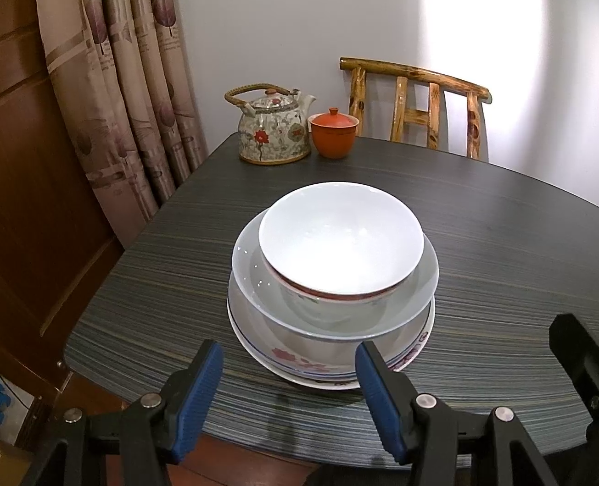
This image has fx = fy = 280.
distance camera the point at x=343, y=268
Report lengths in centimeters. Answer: Its depth is about 17.6 centimeters.
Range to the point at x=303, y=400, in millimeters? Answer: I'd estimate 195 millimeters.
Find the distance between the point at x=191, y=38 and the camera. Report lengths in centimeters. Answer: Estimated at 65.9 centimeters.
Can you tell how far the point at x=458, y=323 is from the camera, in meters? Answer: Roughly 0.242 meters.
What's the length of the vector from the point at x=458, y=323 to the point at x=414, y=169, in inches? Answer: It's about 12.5 inches.
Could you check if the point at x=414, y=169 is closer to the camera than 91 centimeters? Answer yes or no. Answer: yes
